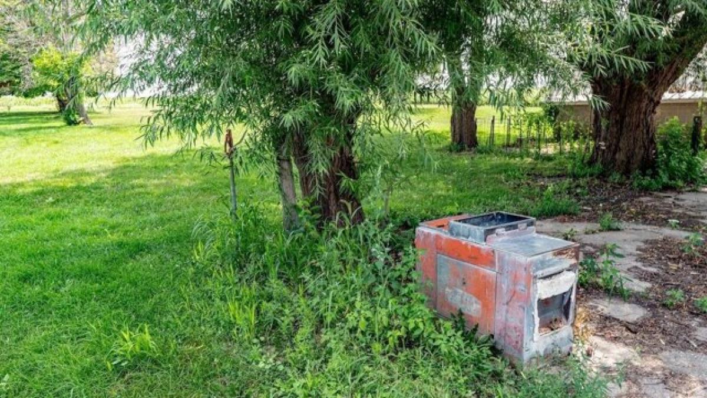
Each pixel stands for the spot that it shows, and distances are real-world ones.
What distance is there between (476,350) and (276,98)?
5.44 feet

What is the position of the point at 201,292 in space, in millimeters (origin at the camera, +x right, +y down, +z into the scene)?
(-944, 583, 3238)

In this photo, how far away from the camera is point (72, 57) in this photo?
5578mm

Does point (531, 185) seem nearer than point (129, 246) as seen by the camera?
No

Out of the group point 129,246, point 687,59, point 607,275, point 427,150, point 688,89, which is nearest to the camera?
point 427,150

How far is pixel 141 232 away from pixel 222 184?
233 centimetres

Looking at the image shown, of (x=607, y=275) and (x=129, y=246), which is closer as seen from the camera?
(x=607, y=275)

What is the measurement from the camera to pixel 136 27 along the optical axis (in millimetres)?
2572

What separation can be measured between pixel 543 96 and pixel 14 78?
24.5 metres

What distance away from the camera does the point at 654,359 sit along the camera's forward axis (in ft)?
8.30

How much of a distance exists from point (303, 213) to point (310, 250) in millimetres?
247

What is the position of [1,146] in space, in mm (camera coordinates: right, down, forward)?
(-7921, -1180, 11711)

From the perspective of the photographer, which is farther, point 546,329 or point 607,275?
point 607,275

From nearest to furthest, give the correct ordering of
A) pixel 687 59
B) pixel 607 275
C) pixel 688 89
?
pixel 607 275, pixel 687 59, pixel 688 89

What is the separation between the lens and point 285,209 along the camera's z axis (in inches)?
148

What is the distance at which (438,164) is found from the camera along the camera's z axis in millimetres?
2787

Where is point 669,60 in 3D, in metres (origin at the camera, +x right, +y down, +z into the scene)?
(3.54, -1.55, 5.83)

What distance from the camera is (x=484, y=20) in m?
2.83

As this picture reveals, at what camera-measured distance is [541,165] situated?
852 cm

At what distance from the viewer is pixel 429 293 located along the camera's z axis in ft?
9.12

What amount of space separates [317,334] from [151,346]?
824 mm

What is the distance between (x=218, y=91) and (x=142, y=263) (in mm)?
1979

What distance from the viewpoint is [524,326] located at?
2324 millimetres
